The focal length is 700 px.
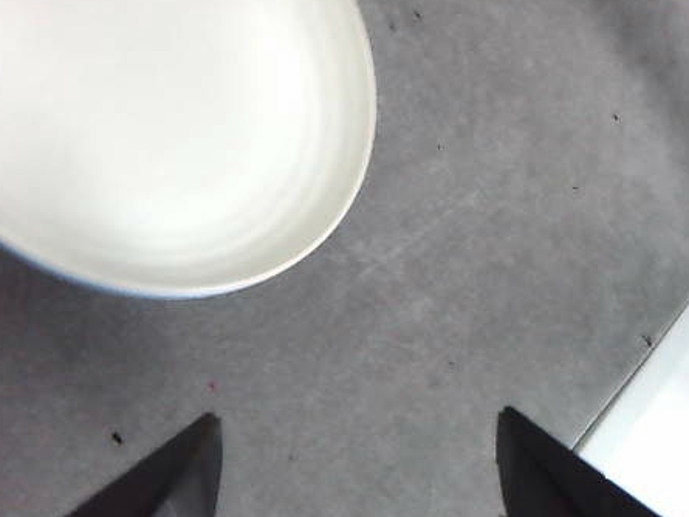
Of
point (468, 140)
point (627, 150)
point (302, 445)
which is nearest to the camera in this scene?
point (302, 445)

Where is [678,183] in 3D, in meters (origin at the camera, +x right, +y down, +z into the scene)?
(0.243, -0.055, 0.507)

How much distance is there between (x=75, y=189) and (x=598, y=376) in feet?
0.997

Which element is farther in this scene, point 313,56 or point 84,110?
point 313,56

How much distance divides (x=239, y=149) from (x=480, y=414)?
7.20 inches

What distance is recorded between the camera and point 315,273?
346mm

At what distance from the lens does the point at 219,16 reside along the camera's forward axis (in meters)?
0.320

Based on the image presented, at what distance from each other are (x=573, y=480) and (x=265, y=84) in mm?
267

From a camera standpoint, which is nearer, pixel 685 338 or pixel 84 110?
pixel 84 110

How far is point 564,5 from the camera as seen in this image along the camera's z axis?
510mm

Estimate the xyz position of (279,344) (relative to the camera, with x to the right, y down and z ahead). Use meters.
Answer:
(-0.030, 0.040, 0.326)

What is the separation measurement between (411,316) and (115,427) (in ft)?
0.508

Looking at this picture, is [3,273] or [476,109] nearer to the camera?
[3,273]

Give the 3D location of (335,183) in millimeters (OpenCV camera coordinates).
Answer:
(-4, -33, 309)

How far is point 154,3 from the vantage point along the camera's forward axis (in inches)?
11.93

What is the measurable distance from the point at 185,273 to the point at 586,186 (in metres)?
0.294

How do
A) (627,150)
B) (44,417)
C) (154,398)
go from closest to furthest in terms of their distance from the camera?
(44,417)
(154,398)
(627,150)

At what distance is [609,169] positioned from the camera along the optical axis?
0.476 meters

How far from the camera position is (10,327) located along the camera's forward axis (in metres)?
0.276

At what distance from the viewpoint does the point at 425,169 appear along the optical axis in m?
0.400

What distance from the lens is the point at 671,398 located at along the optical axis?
0.432 m

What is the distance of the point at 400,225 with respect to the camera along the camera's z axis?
0.379m

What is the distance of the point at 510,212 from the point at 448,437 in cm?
14.4
